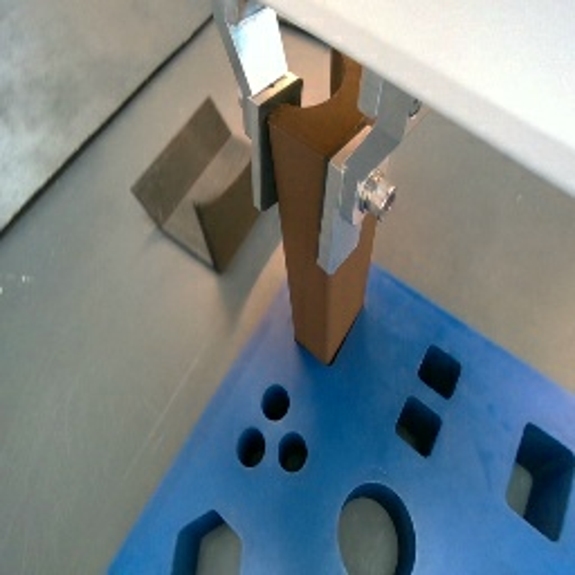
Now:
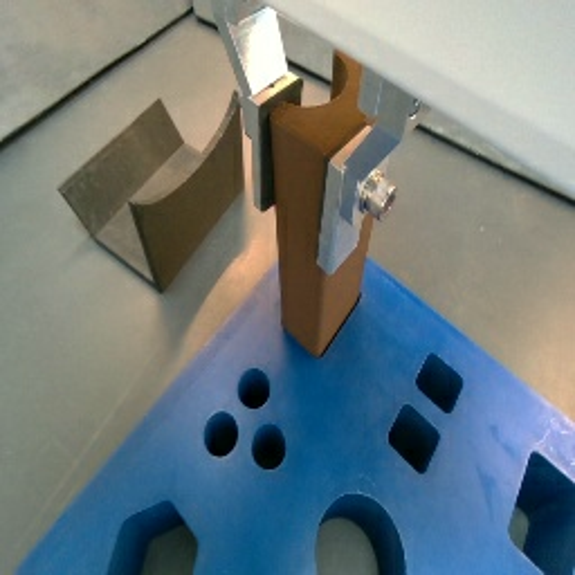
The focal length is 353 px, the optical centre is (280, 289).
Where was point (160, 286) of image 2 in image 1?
[218, 268]
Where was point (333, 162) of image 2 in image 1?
moved
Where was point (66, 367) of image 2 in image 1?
[147, 340]
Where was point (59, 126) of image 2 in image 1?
[124, 128]
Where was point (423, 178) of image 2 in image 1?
[460, 150]
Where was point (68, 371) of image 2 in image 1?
[149, 343]
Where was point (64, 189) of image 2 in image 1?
[135, 190]
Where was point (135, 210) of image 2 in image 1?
[198, 208]
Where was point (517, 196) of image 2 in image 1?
hidden
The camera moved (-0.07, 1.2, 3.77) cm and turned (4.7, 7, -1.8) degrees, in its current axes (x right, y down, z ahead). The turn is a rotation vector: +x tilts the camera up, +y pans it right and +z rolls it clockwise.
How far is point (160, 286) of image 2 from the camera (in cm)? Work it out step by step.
In image 1: (218, 268)
Lens distortion: small
Without the rotation = (218, 268) rotated by (-4.7, -7, 1.8) degrees = (173, 294)
Disparity in x = 173 − 160 = 13 px
Pixels from centre = 173 − 280 = -107 px
Depth = (focal length × move right − pixels from centre × move ahead) / disparity = (353 × (-0.07) − (-107) × 3.77) / 13 = (-24.71 − (-403.39)) / 13 = 378.68 / 13 = 29.1 cm
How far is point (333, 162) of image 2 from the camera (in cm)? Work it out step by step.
In image 1: it moved, so can't triangulate
Depth by eye ≈ 11.8 cm
